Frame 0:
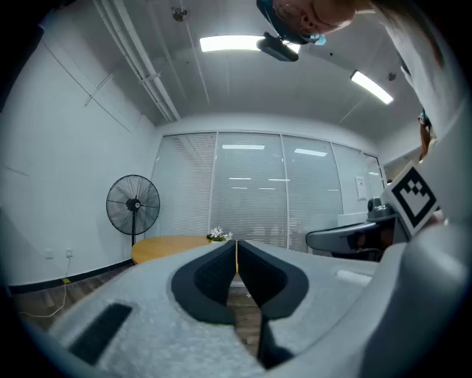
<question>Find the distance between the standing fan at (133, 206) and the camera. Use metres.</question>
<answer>The standing fan at (133, 206) sits about 1.15 m away.</answer>
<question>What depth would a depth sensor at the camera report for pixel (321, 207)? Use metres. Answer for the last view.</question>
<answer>Its depth is about 1.50 m.</answer>
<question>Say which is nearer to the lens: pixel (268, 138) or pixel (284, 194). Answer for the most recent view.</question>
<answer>Closer: pixel (284, 194)</answer>
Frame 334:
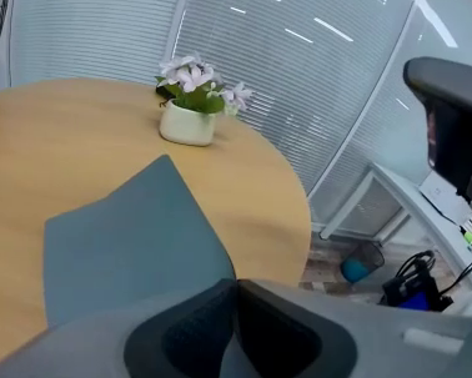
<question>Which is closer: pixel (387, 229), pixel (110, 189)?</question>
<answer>Pixel (110, 189), it seems.</answer>
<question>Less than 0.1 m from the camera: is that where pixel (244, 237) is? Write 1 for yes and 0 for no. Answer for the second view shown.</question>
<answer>0</answer>
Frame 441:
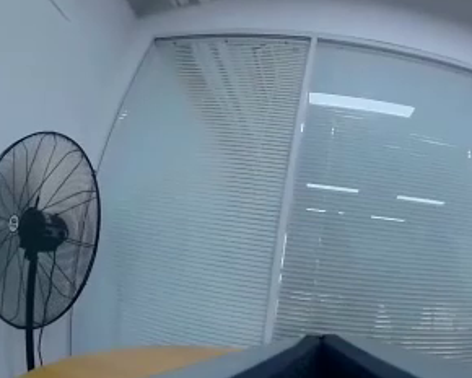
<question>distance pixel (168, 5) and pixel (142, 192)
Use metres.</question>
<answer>The distance is about 1.51 m.</answer>
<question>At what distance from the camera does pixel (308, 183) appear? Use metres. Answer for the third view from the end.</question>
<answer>Somewhere near 1.60 m.</answer>
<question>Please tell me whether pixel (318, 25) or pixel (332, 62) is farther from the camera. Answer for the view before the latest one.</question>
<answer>I'd go with pixel (332, 62).</answer>
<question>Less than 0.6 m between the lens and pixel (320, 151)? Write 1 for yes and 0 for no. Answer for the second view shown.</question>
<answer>0</answer>
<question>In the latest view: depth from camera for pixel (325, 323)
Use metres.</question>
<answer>About 0.88 m.</answer>
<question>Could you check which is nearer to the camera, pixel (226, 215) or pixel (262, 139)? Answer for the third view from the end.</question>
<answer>Pixel (226, 215) is nearer the lens.</answer>
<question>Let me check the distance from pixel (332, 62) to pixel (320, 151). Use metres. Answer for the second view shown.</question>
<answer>About 0.53 m.</answer>
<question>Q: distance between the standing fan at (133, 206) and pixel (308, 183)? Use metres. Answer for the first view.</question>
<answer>About 2.57 m apart.</answer>
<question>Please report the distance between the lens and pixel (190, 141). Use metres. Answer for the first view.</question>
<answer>Maybe 1.80 m.</answer>
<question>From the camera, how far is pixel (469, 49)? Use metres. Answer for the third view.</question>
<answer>The camera is 1.07 m from pixel (469, 49).</answer>
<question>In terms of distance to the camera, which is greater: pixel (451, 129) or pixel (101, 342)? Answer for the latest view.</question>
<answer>Pixel (101, 342).</answer>
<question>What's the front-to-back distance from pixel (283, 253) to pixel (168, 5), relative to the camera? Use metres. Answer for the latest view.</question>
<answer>About 0.77 m further away.</answer>
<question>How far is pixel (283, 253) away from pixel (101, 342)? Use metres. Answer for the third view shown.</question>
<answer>The distance is about 1.05 m.</answer>
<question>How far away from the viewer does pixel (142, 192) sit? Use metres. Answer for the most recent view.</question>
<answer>Depth: 1.30 m.</answer>
